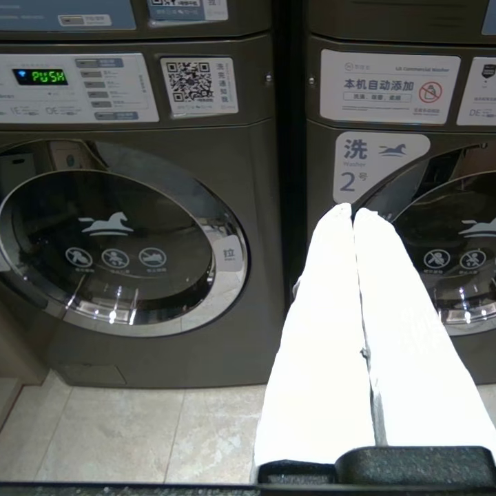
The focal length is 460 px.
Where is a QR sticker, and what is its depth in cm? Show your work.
Location: (198, 78)
Endpoints: (166, 86), (235, 85)
Size in pixels = √((235 − 166)² + (86 − 85)²) = 69 px
Physical size ≈ 9.8 cm
Distance from the camera = focal length × physical size / size in pixels = 460 × 9.8 / 69 = 65.3 cm
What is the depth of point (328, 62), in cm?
64.4
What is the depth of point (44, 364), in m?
1.32
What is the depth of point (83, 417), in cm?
127.3
